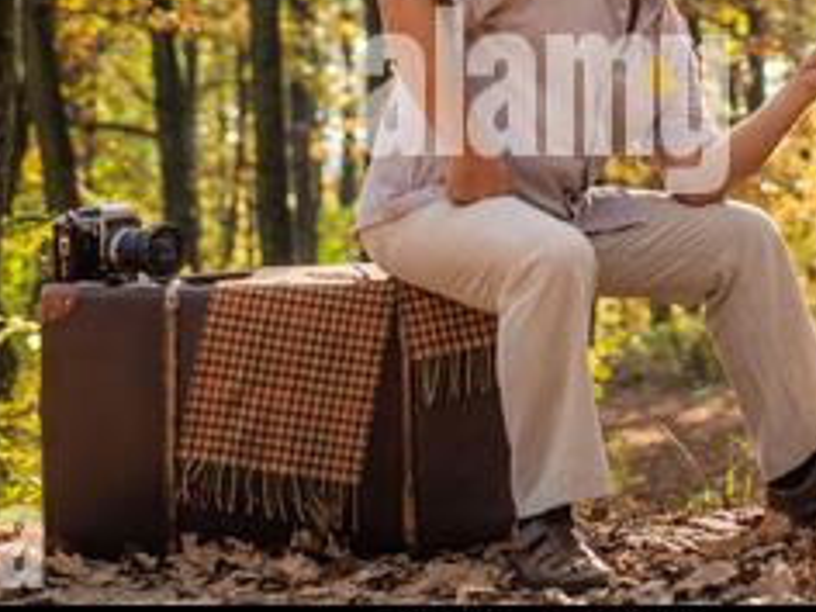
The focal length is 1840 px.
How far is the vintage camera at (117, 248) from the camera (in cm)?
517.2
